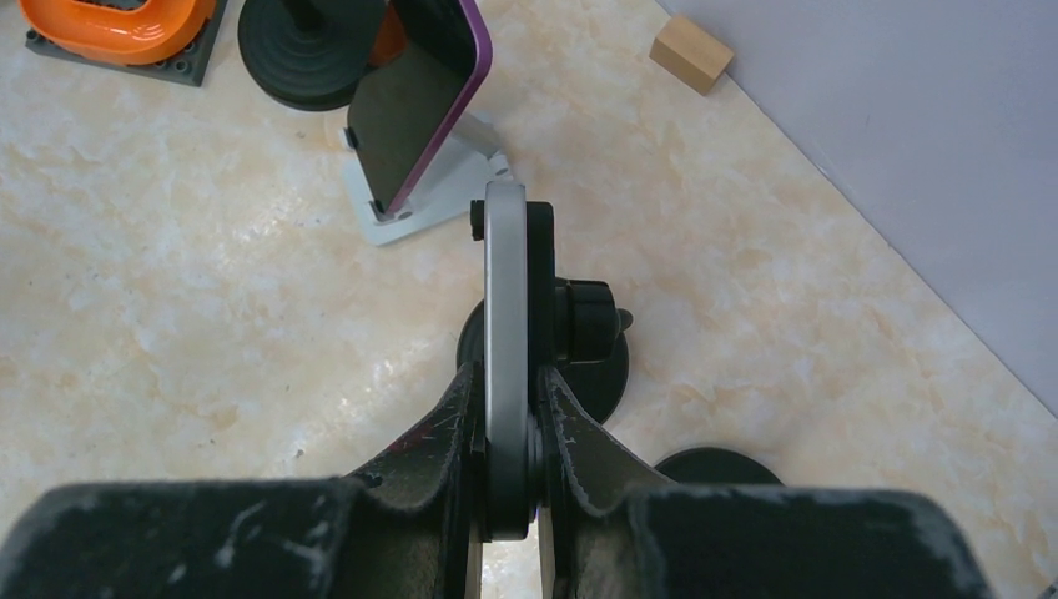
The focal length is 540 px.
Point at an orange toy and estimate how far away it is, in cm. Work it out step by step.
Position in the image: (141, 36)
Edge pixels: (39, 32), (197, 32)
Size in pixels = 197 − 39 = 158 px
Real size ≈ 10.6 cm
Depth = focal length × real size / size in pixels = 540 × 10.6 / 158 = 36.2 cm
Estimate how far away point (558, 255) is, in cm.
37.4
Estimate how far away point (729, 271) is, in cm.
37.1
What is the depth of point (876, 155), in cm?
33.3
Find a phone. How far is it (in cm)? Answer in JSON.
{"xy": [413, 94], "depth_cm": 26.1}
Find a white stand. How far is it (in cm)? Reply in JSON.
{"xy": [468, 162], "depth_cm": 37.3}
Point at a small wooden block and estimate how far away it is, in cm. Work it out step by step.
Position in the image: (693, 55)
Edge pixels: (660, 32), (719, 74)
Size in pixels = √((719 − 660)² + (74 − 32)²) = 72 px
Real size ≈ 5.0 cm
Depth = focal length × real size / size in pixels = 540 × 5.0 / 72 = 37.5 cm
